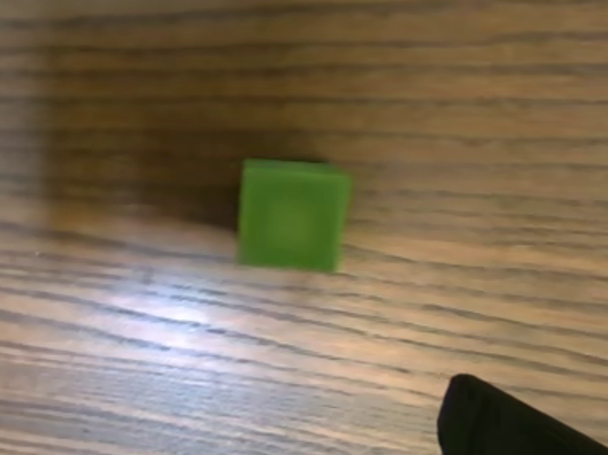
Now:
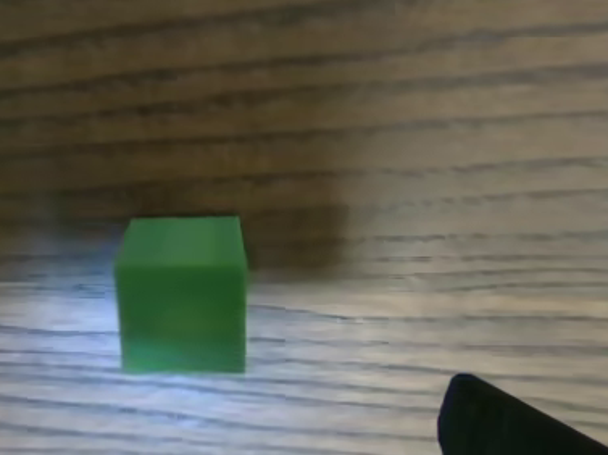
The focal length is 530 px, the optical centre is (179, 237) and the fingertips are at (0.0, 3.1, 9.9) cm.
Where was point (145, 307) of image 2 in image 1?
[263, 211]
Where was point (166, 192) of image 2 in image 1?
[275, 140]
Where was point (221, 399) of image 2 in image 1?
[295, 326]
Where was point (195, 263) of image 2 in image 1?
[309, 177]
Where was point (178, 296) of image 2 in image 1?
[290, 203]
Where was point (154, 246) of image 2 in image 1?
[270, 169]
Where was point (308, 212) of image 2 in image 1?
[383, 165]
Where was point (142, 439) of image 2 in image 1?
[222, 359]
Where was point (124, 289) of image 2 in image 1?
[248, 194]
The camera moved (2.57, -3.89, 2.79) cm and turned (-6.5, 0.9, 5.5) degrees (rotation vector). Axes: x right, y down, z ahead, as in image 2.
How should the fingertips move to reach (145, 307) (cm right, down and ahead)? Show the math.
Match in image 1: (263, 211)
Lens distortion: small
Corrected for the turn = (263, 211) rotated by (6.5, -0.9, -5.5) degrees = (250, 143)
Shift in y = 143 − 307 = -164 px
Pixels from centre = 143 − 237 = -94 px
Depth = (focal length × move down − pixels from centre × move ahead) ÷ shift = (530 × (-3.89) − (-94) × 2.79) ÷ (-164) = (-2061.7 − (-262.26)) ÷ (-164) = -1799.44 ÷ (-164) = 11.0 cm
Right of the camera = (x − centre x) × depth ÷ focal length = (145 − 179) × 11.0 ÷ 530 = -0.7 cm
Down from the camera = (y − centre y) × depth ÷ focal length = (307 − 237) × 11.0 ÷ 530 = 1.5 cm
From the fingertips = (right, down, depth) − fingertips = (-0.7, 1.5, 11.0) − (0.0, 3.1, 9.9) = (-0.7, -1.6, 1.1) cm
Is that point where the fingertips would close? no
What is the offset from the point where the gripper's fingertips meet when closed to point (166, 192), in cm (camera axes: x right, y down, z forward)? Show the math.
Match in image 1: (275, 140)
Lens distortion: small
Corrected for the turn = (275, 140) rotated by (6.5, -0.9, -5.5) degrees = (256, 68)
Shift in y = 68 − 192 = -124 px
Pixels from centre = 68 − 237 = -169 px
Depth = (focal length × move down − pixels from centre × move ahead) ÷ shift = (530 × (-3.89) − (-169) × 2.79) ÷ (-124) = (-2061.7 − (-471.51)) ÷ (-124) = -1590.19 ÷ (-124) = 12.8 cm
Right of the camera = (x − centre x) × depth ÷ focal length = (166 − 179) × 12.8 ÷ 530 = -0.3 cm
Down from the camera = (y − centre y) × depth ÷ focal length = (192 − 237) × 12.8 ÷ 530 = -1.1 cm
From the fingertips = (right, down, depth) − fingertips = (-0.3, -1.1, 12.8) − (0.0, 3.1, 9.9) = (-0.3, -4.2, 2.9) cm
Is that point where the fingertips would close? no
